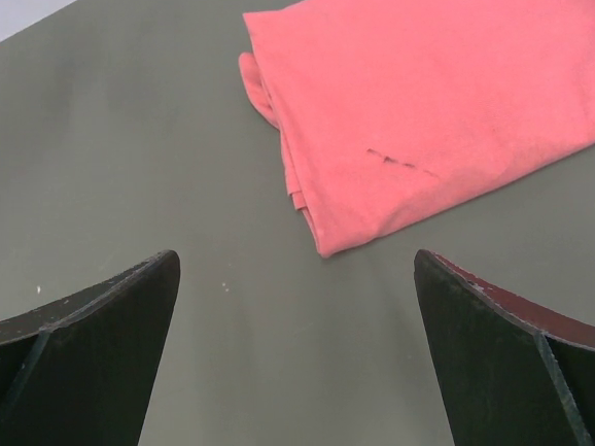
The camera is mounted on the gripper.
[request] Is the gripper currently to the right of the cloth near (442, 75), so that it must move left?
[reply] nope
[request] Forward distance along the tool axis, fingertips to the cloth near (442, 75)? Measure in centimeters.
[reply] 16.3 centimeters
